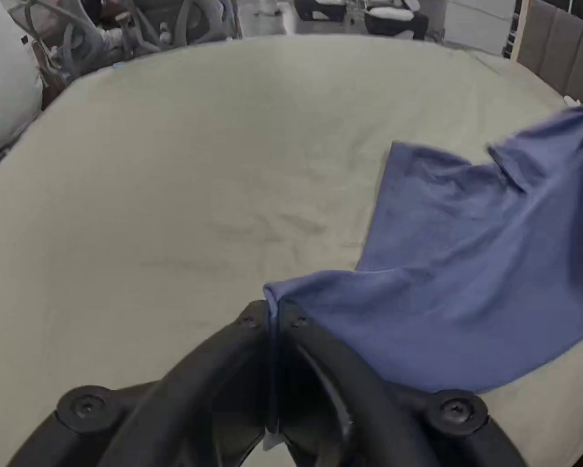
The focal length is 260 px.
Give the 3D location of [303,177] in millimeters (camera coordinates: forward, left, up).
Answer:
(315, -15, 68)

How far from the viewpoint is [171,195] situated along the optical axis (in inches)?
11.96

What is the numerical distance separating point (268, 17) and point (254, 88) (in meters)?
3.841

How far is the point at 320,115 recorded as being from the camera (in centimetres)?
39.7

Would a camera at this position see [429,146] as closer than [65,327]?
No

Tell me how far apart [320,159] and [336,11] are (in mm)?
3575

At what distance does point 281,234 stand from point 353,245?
7.5 cm

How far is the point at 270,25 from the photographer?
2.638m

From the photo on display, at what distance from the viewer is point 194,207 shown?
292mm

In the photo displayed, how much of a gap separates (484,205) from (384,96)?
0.946ft

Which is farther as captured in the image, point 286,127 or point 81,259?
point 286,127

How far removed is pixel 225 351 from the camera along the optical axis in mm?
80

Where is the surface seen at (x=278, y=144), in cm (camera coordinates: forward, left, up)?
(35.4, 1.7, 12.6)

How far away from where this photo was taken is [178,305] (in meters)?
0.226

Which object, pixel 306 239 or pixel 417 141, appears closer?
pixel 306 239

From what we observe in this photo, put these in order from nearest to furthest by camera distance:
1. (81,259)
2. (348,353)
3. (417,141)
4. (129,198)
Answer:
1. (348,353)
2. (81,259)
3. (129,198)
4. (417,141)

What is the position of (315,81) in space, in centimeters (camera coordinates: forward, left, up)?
(47.2, -5.5, 31.0)

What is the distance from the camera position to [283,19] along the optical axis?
9.194 ft

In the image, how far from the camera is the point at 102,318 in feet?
0.698

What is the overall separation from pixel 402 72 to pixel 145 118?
603 mm

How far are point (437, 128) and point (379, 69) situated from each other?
10.03 inches

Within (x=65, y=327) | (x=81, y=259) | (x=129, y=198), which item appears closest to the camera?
(x=65, y=327)

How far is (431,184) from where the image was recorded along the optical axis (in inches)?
11.84
